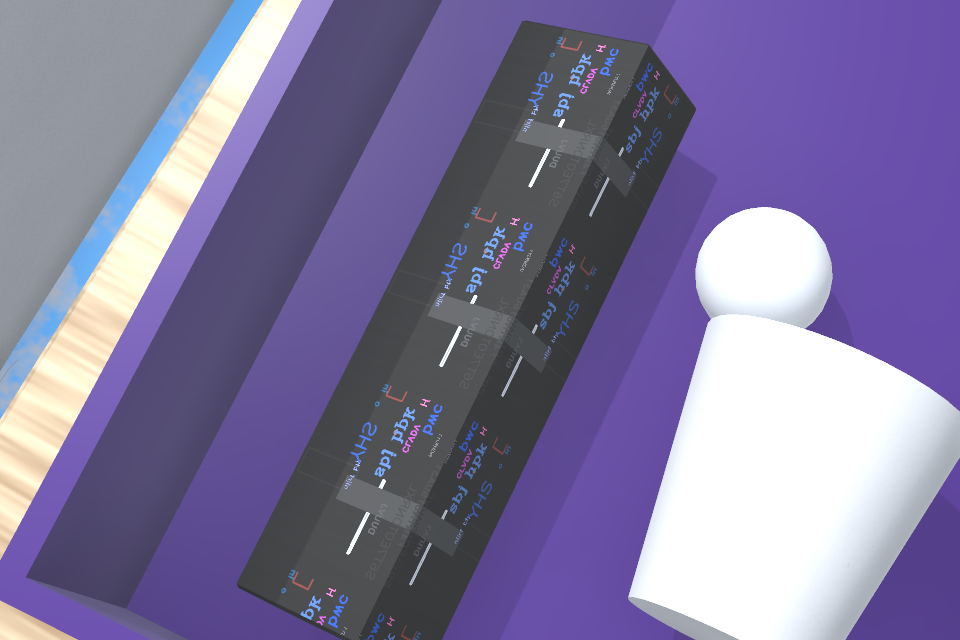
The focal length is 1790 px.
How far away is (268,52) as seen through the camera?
22.28 inches

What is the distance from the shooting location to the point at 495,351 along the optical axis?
1.595 feet

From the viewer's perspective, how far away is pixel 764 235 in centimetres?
50.9

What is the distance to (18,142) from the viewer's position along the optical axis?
44.03 inches

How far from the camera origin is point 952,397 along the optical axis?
0.538m

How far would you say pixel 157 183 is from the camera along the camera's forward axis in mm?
557

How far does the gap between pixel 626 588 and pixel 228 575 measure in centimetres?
11.7

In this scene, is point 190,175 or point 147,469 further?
point 190,175

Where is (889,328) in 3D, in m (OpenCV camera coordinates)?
(0.124, 0.003, 0.542)

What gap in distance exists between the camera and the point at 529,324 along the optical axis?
19.44 inches

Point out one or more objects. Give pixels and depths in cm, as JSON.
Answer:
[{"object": "ball", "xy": [764, 268], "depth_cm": 50.6}]

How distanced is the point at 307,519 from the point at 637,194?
134 mm

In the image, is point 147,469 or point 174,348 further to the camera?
point 147,469

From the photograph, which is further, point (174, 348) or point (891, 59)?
point (891, 59)

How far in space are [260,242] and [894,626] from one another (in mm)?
216

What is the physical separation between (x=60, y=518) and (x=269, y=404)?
12.8 centimetres

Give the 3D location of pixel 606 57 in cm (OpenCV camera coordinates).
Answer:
(3.6, -7.5, 51.0)

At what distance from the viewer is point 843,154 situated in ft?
1.819
